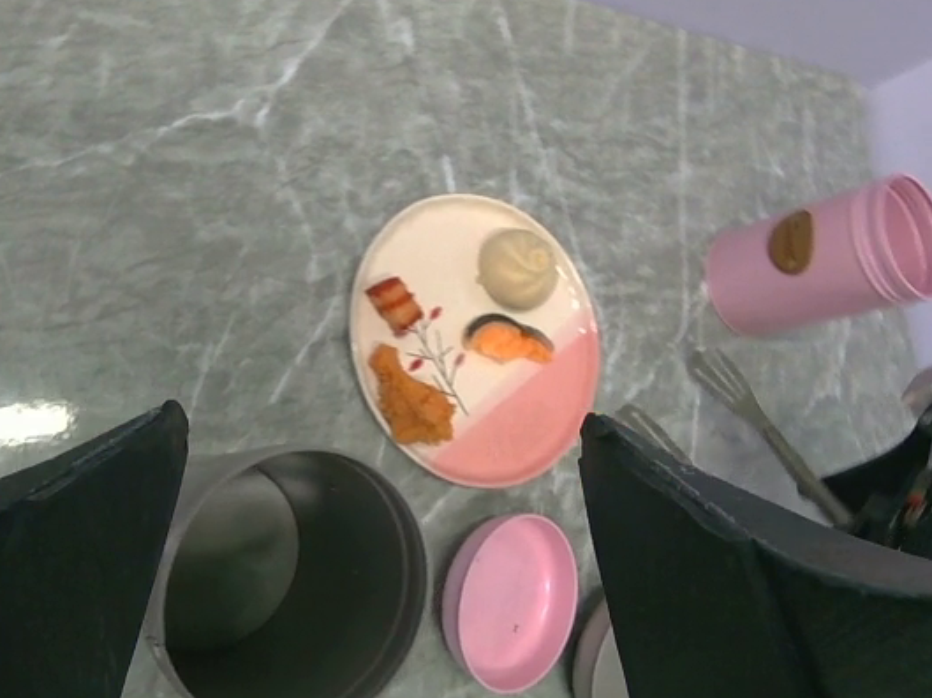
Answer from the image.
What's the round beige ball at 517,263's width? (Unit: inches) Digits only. 2
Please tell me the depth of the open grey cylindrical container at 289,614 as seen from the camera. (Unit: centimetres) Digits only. 38
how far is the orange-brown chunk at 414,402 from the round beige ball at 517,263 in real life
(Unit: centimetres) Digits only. 13
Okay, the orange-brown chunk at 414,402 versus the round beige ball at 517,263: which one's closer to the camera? orange-brown chunk
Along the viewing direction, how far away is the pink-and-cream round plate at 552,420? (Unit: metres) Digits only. 0.51
